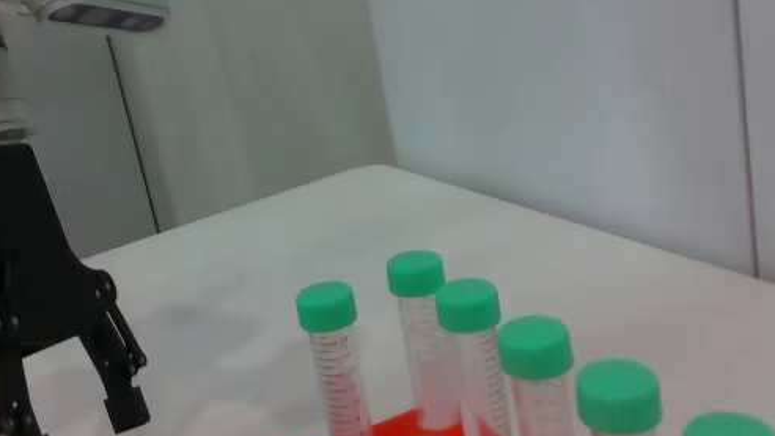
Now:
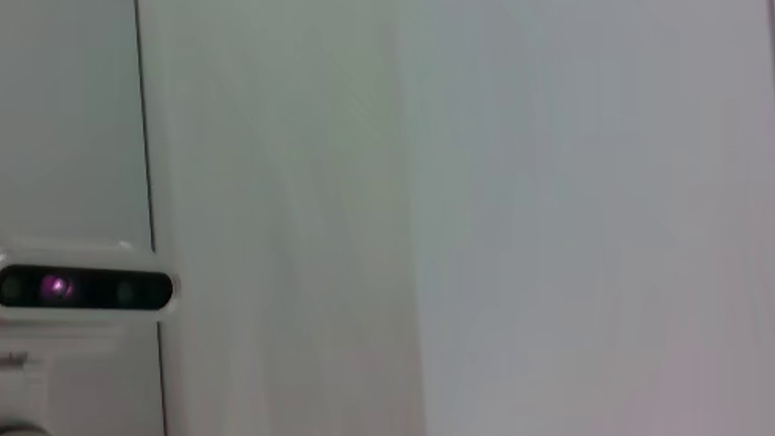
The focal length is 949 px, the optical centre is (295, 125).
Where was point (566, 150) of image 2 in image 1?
out of view
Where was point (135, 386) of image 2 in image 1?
[97, 92]
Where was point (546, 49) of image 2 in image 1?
out of view
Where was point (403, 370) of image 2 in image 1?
[349, 14]
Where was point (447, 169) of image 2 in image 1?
out of view
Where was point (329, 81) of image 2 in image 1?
out of view
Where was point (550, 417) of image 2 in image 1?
out of view
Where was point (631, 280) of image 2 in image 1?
out of view
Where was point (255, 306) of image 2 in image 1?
out of view
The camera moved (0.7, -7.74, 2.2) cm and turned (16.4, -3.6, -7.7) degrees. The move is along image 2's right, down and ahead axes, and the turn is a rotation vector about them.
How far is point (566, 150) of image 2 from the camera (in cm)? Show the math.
Same point in image 1: out of view, so can't triangulate
Estimated depth ≈ 65.0 cm
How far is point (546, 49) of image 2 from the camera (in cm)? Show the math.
Same point in image 1: out of view, so can't triangulate
Estimated depth ≈ 66.2 cm
